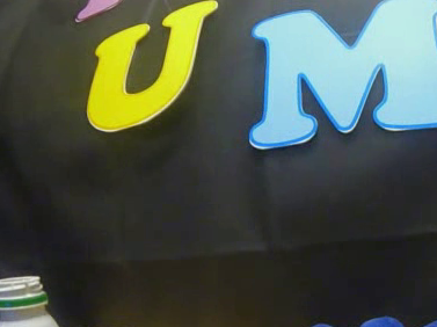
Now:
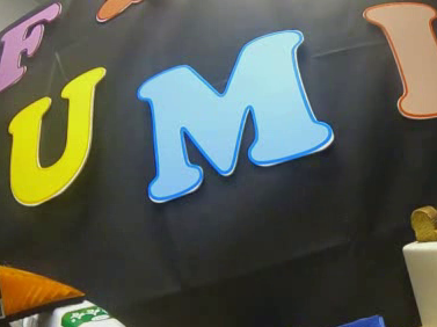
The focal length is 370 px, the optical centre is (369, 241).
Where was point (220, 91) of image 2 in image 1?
[349, 43]
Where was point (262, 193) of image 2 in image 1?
[380, 159]
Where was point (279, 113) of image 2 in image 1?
[414, 77]
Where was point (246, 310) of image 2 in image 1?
[335, 283]
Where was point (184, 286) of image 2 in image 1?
[270, 247]
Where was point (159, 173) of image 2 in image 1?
[265, 117]
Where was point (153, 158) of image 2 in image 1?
[261, 100]
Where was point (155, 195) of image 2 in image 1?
[257, 140]
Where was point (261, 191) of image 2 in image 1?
[379, 157]
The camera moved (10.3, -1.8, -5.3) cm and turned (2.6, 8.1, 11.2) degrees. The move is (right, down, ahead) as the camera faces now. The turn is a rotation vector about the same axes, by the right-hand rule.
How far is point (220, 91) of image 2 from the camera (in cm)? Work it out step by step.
Same point in image 1: (349, 43)
Lens distortion: too large to triangulate
Depth by eye: about 64.4 cm
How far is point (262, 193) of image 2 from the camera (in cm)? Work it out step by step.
Same point in image 1: (380, 159)
Lens distortion: too large to triangulate
Depth by eye: about 63.9 cm
